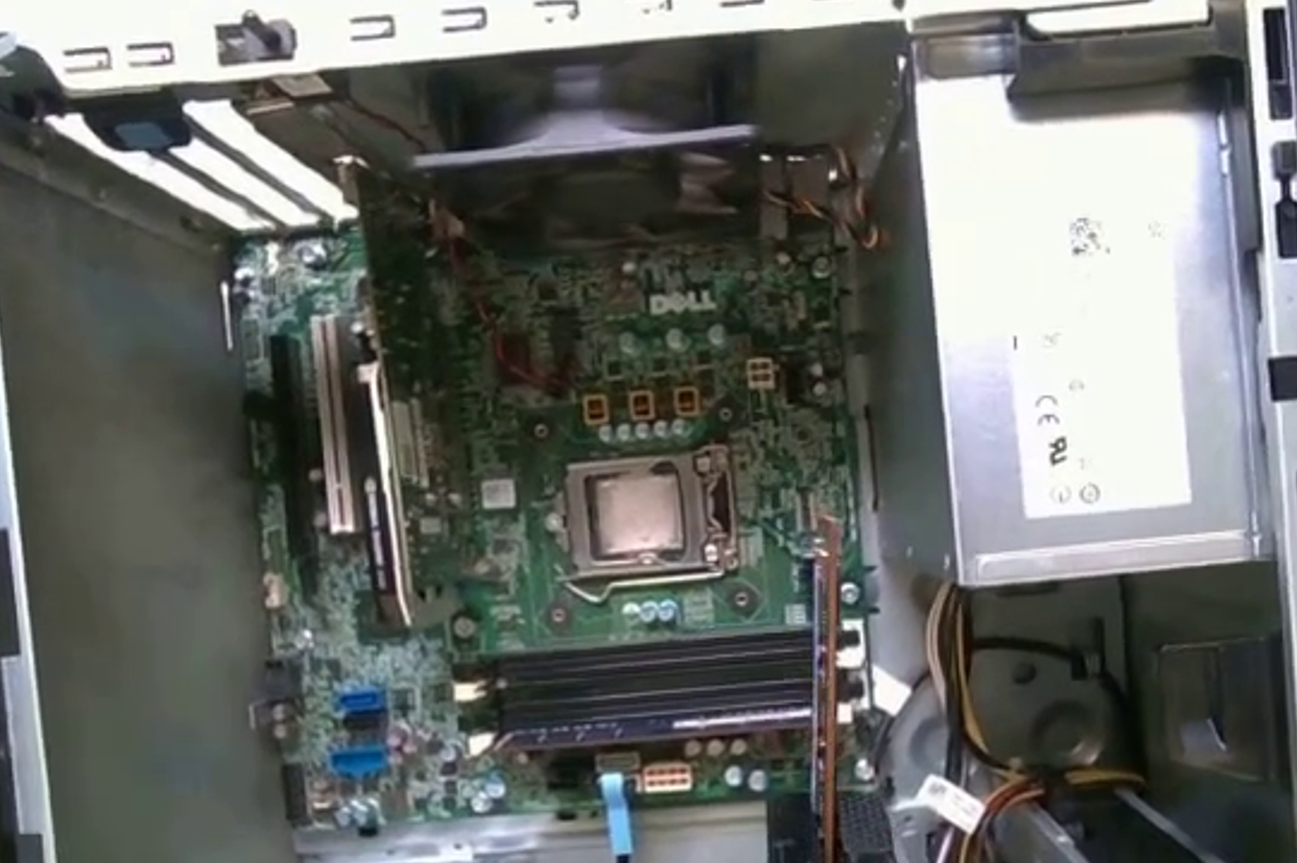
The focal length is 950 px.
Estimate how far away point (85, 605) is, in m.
0.287
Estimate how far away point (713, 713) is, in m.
0.372
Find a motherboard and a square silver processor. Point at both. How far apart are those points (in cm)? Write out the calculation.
Motherboard: at (550, 478), depth ≈ 38.5 cm
Square silver processor: at (658, 514), depth ≈ 38.0 cm
Offset across the image ≈ 4.7 cm
Depth offset = 38.5 − 38.0 = 0.5 cm
Distance = √(offset across the image² + depth offset²) = √(4.7² + 0.5²) = 4.7 cm
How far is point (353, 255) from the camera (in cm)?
38.3
